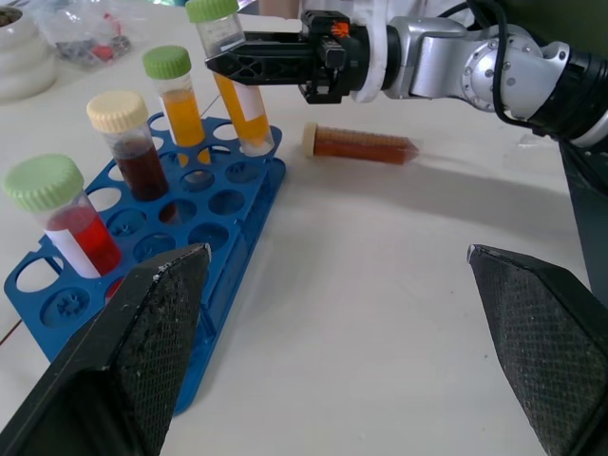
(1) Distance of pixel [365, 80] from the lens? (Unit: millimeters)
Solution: About 273mm from the camera.
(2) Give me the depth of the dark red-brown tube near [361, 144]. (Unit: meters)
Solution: Around 0.366m.
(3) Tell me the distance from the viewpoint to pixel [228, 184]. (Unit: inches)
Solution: It's 11.5in away.
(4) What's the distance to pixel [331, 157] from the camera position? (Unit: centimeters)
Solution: Its depth is about 38.7cm.
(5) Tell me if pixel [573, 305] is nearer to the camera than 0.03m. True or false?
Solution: false
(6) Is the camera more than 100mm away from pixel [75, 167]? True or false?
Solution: true
